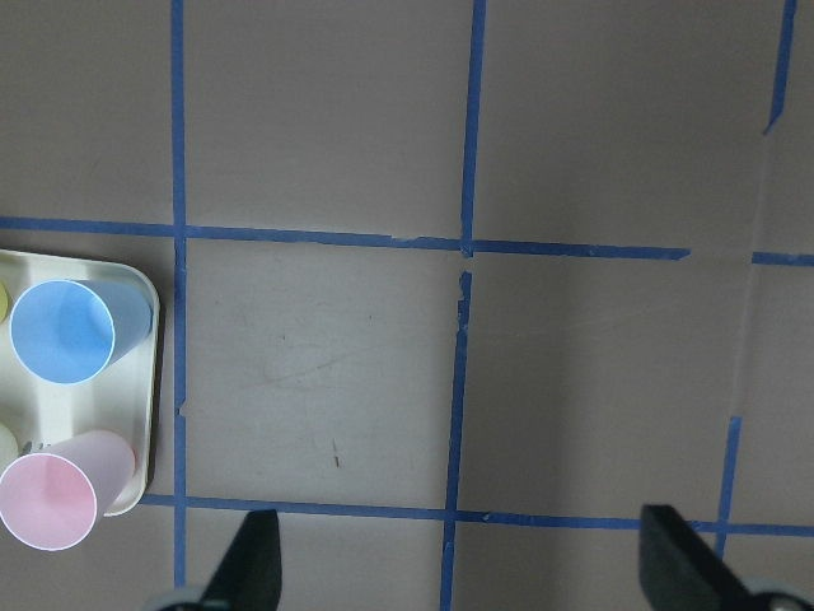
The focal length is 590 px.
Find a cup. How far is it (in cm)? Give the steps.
Pixel: (57, 489)
Opposite edges: (52, 446), (86, 535)
Span in pixels = √((86 − 52)² + (535 − 446)²) = 95 px
True span ≈ 7.2 cm
Depth = focal length × true span / span in pixels = 590 × 7.2 / 95 = 44.7 cm
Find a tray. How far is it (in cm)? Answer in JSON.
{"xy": [43, 413], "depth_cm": 51.3}
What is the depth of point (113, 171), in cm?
48.6
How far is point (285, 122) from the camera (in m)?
0.479
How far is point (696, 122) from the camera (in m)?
0.475
